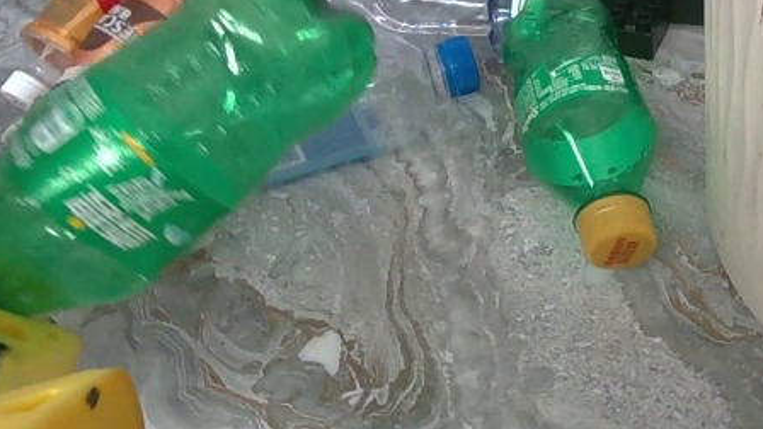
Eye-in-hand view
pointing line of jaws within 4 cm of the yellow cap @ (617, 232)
no
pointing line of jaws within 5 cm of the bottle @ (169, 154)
no
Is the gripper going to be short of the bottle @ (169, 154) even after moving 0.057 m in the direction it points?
yes
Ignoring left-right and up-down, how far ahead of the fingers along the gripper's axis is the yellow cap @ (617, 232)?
6.0 in
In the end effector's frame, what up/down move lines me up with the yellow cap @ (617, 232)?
2.8 in down
